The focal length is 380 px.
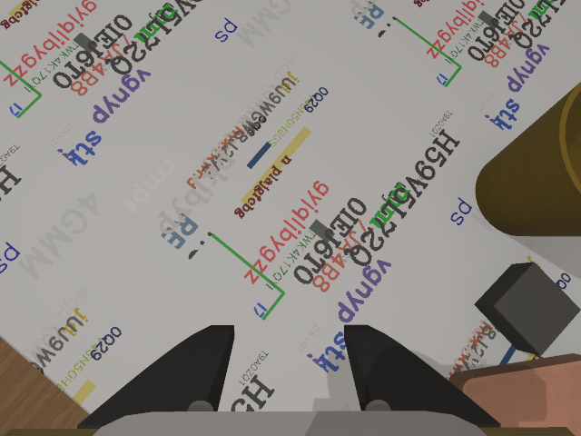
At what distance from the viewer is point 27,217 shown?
10.10 inches

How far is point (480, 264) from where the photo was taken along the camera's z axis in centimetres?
27.2

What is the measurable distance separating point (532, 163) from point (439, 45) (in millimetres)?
142

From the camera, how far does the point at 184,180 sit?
0.881 feet

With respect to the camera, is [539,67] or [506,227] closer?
[506,227]

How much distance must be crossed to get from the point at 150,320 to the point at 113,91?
0.164 metres

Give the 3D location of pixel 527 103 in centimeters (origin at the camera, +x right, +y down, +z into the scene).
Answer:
(18.5, -8.9, 29.8)

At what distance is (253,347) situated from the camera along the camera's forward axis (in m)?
0.252

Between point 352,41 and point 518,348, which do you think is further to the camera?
point 352,41

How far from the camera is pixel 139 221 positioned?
26.1 cm

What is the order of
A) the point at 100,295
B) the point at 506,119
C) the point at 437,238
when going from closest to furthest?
1. the point at 100,295
2. the point at 437,238
3. the point at 506,119

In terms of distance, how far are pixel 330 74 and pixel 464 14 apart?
0.123 metres

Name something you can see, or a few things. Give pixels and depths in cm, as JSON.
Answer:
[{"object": "tray", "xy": [528, 391], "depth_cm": 25.6}, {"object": "block", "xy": [527, 308], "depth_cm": 24.5}, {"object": "cup", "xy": [537, 176], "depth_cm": 20.4}]

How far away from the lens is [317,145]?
0.280 meters

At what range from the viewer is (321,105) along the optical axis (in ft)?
0.937

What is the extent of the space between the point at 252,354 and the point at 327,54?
0.738 feet

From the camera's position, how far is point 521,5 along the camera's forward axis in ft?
1.028

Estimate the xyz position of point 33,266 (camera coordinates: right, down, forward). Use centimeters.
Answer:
(-16.9, 3.2, 25.1)
